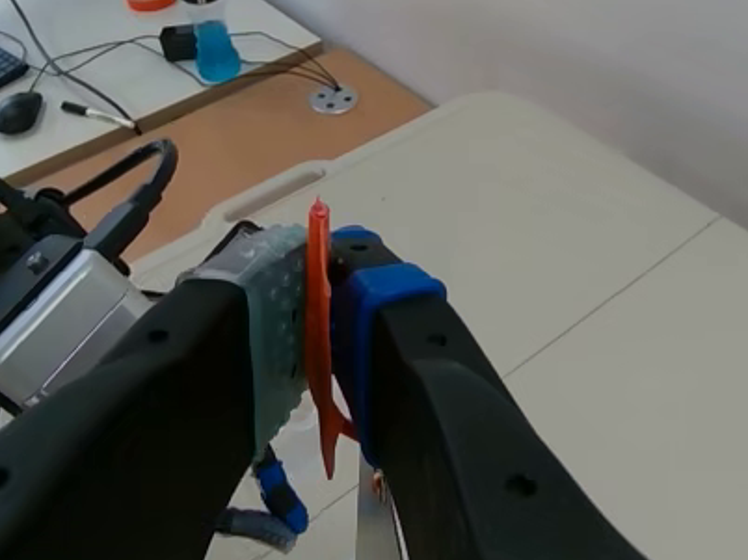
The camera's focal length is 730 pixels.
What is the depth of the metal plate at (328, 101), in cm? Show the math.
Physical size ≈ 7.5 cm
Edge pixels: (309, 100), (358, 100)
Size in pixels = 358 - 309 = 49 px
Depth = focal length × physical size / size in pixels = 730 × 7.5 / 49 = 111.7 cm
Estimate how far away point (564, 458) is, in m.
0.462
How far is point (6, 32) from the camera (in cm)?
129.3
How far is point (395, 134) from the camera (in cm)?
70.2
